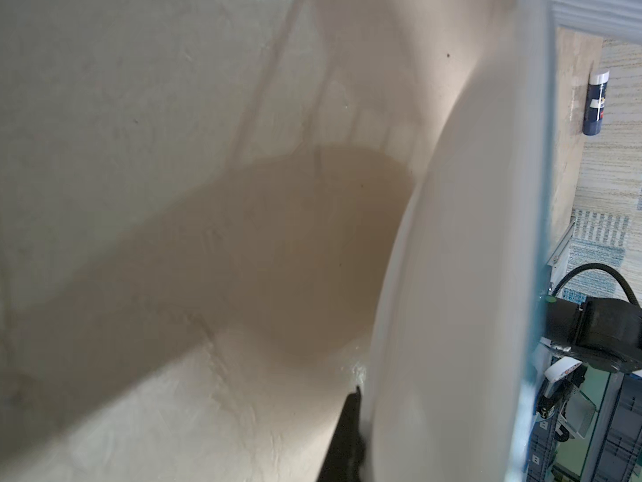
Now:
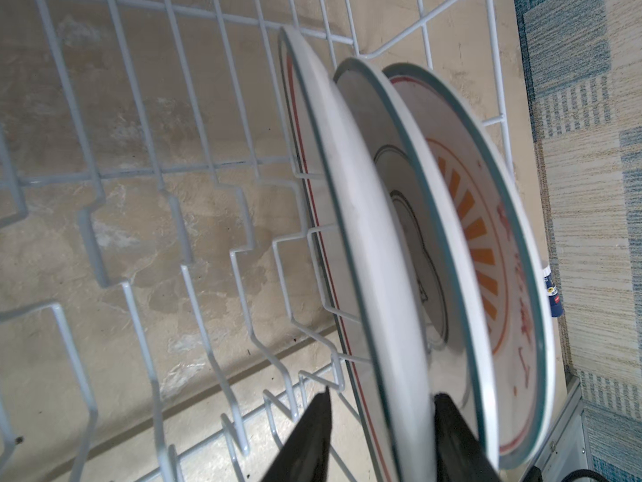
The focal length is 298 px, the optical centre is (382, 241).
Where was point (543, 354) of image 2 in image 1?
moved
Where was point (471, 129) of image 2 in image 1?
moved
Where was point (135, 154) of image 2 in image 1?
out of view
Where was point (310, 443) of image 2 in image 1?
on the gripper
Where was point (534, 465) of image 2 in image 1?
[548, 264]
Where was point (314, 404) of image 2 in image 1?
on the gripper
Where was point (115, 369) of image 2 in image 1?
out of view
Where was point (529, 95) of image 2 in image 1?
out of view
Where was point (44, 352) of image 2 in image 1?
out of view
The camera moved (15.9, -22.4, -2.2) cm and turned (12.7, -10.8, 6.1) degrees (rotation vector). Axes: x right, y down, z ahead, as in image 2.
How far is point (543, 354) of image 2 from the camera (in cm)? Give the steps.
In image 1: it moved, so can't triangulate
Estimated depth: about 8.9 cm
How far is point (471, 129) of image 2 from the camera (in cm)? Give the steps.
In image 1: it moved, so can't triangulate
Estimated depth: about 10.0 cm
